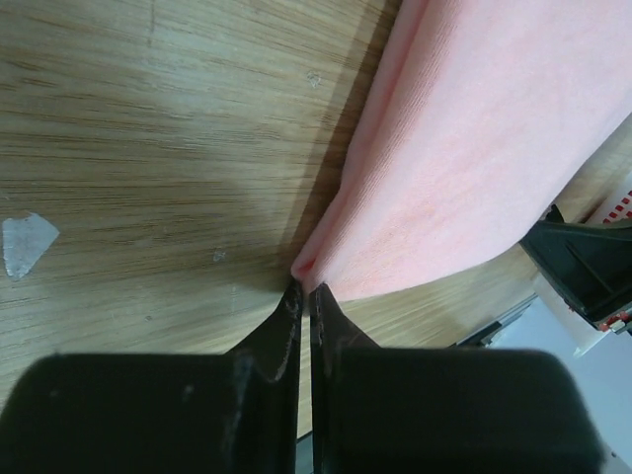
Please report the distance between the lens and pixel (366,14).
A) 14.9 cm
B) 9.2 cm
B)

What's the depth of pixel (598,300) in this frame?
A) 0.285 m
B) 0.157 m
A)

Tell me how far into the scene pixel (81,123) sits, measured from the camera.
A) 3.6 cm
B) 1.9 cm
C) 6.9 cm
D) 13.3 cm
C)

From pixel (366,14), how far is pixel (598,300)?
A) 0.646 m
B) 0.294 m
B)

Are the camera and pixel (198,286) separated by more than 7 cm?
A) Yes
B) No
A)

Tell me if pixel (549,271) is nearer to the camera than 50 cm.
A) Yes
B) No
A)

